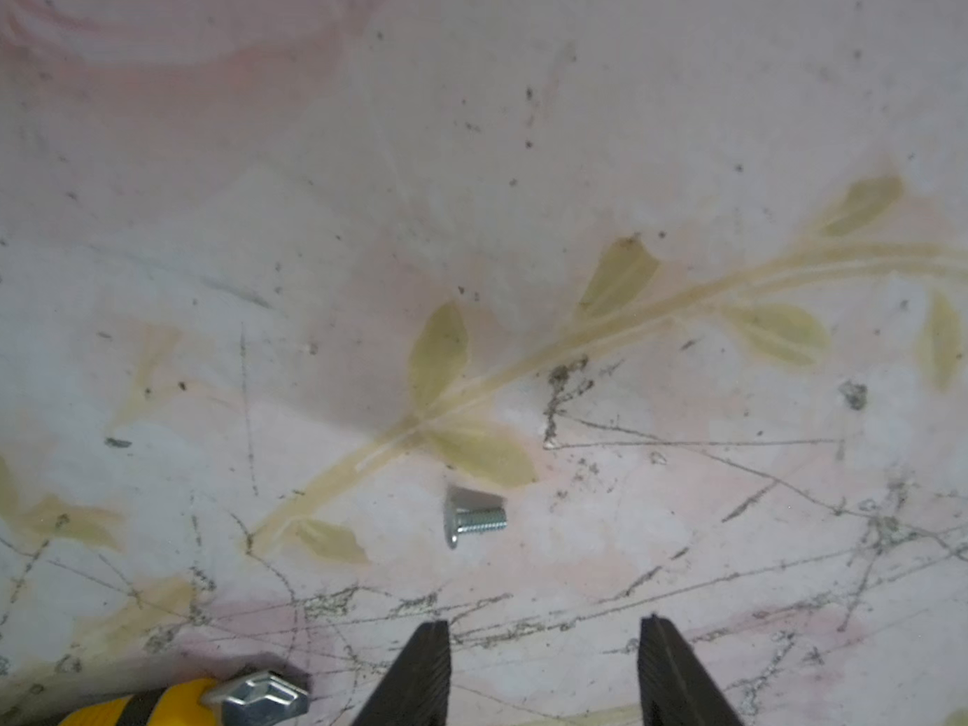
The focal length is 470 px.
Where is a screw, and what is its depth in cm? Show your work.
Location: (466, 521)
Edges: (445, 526), (505, 526)
Span in pixels = 505 - 445 = 60 px
Physical span ≈ 1.7 cm
Depth = focal length * physical span / span in pixels = 470 * 1.7 / 60 = 13.3 cm
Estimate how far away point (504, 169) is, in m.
0.10
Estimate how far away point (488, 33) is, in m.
0.09
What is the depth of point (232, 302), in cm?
10.5
